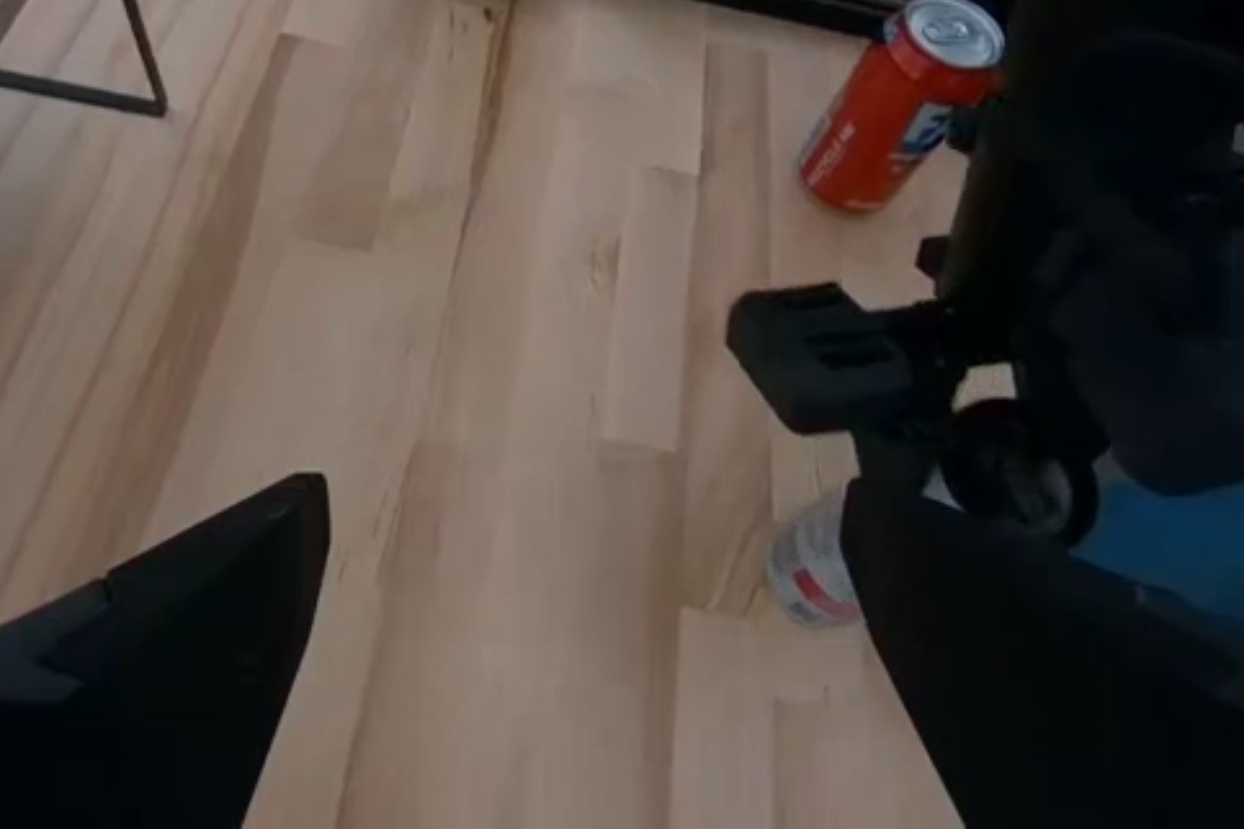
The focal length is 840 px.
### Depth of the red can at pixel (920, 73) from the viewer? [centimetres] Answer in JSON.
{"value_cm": 43.1}

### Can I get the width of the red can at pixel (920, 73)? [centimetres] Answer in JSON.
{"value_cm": 6.3}

